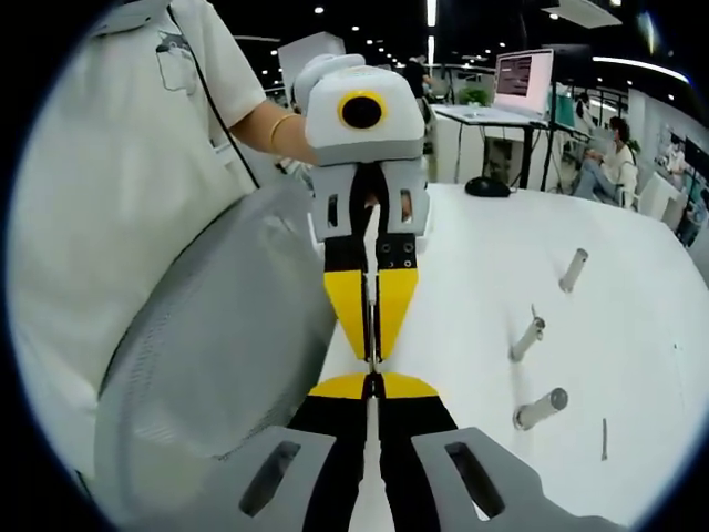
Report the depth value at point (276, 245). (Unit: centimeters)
roughly 27.1 cm
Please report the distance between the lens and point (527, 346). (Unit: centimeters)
roughly 17.6 cm
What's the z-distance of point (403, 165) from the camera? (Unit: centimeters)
roughly 14.6 cm
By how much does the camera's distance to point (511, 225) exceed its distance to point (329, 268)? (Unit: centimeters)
roughly 24.6 cm
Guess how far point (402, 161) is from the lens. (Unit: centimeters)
roughly 14.7 cm
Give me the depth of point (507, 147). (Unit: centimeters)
roughly 183.5 cm
